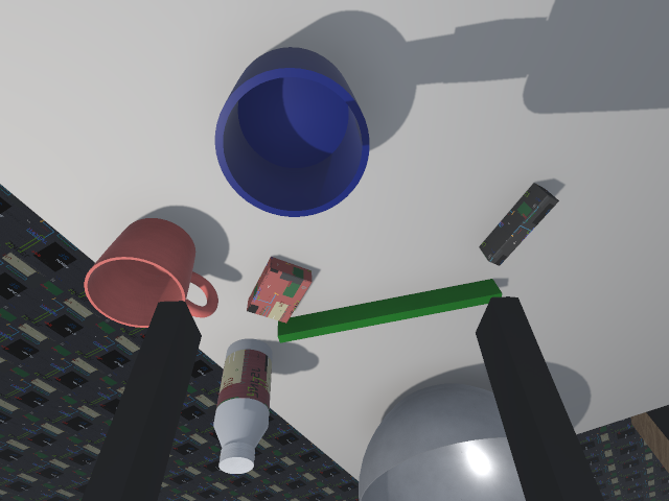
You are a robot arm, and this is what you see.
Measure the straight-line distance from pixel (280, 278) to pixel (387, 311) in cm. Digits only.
12

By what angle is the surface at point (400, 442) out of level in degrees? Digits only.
79

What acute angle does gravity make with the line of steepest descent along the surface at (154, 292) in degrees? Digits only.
5

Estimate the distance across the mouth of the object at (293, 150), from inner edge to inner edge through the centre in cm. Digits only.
8

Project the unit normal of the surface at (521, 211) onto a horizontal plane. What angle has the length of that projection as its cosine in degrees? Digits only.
0

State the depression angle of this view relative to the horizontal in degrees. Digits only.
54

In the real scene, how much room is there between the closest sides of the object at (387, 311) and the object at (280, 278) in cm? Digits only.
1

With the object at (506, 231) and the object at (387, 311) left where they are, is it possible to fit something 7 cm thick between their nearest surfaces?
no

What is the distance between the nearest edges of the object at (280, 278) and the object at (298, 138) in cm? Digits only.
9

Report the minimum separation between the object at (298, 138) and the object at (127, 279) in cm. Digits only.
9

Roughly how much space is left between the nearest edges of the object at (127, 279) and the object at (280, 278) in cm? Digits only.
3

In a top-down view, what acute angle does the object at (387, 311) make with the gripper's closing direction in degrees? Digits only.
10

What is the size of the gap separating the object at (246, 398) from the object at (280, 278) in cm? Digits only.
5

